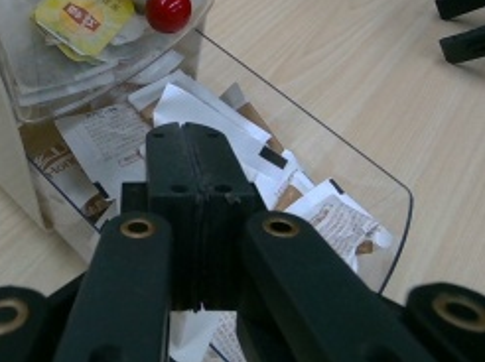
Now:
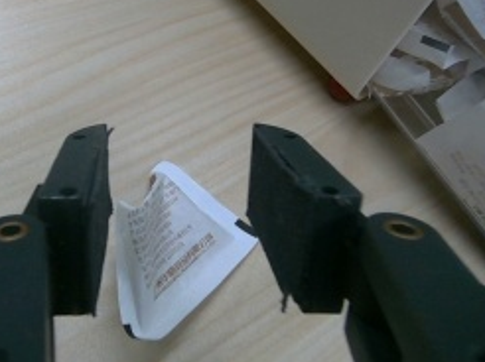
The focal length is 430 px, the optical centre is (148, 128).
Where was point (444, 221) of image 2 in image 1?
hidden
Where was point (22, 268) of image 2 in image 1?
on the gripper
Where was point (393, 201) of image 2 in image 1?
hidden
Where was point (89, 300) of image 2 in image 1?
on the gripper
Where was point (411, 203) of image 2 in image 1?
hidden
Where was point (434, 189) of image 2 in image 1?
hidden
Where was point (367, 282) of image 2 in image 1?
on the gripper
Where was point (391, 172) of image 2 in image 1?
hidden
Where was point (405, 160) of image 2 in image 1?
hidden
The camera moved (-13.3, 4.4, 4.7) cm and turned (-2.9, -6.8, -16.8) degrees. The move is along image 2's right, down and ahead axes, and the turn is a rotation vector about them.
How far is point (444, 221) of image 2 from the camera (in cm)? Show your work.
In image 1: hidden, so can't triangulate
Depth: about 18.2 cm
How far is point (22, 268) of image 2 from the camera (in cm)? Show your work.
In image 1: it moves with the camera, so can't triangulate
Depth: about 6.1 cm
